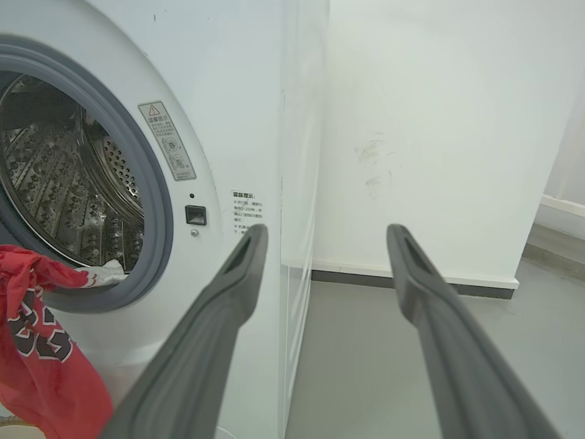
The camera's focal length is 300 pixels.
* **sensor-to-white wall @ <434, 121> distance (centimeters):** 80.5
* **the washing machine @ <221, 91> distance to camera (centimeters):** 27.3
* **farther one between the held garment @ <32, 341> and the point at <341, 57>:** point at <341, 57>
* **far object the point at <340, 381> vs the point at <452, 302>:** point at <340, 381>
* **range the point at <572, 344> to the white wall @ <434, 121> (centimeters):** 76.4
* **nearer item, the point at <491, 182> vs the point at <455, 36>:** point at <455, 36>
